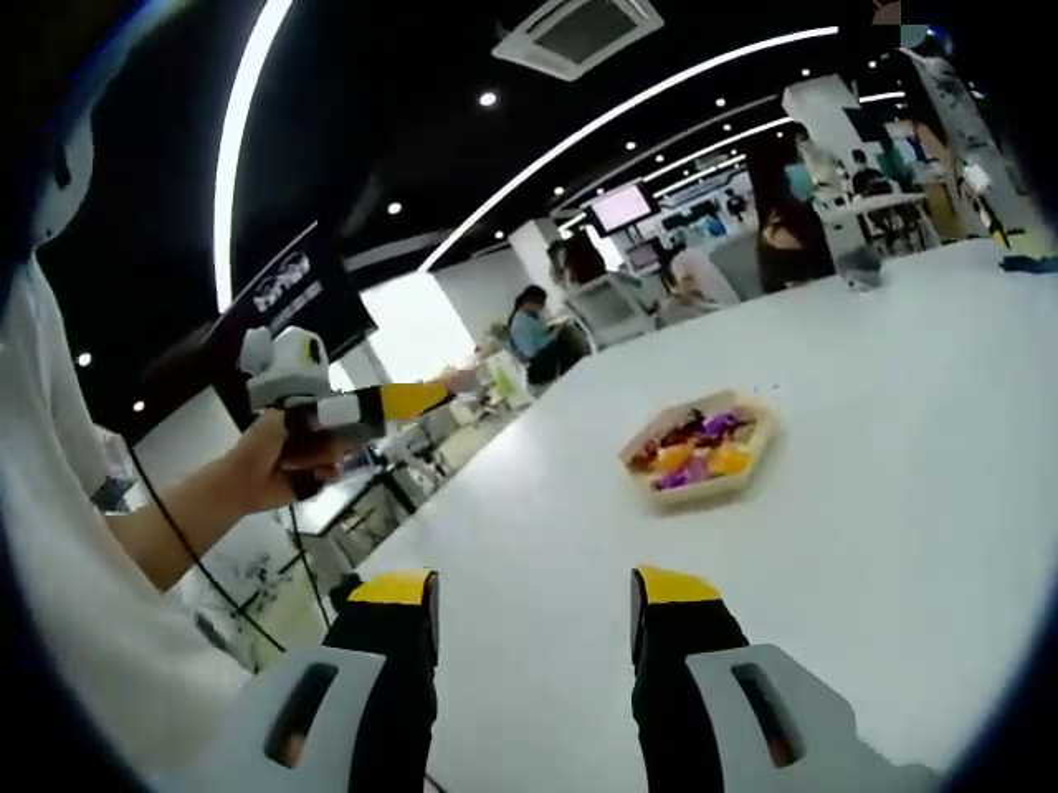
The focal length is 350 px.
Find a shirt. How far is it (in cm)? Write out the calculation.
Pixel: (531, 334)
Edges: (512, 319), (542, 348)
Span in pixels = sqrt((542 - 512)^2 + (348 - 319)^2) = 42 px
Physical span ≈ 32.9 cm
Depth = focal length * physical span / span in pixels = 350 * 32.9 / 42 = 274.2 cm
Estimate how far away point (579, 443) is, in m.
0.65
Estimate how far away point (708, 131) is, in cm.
370.1
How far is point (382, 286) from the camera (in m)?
4.69
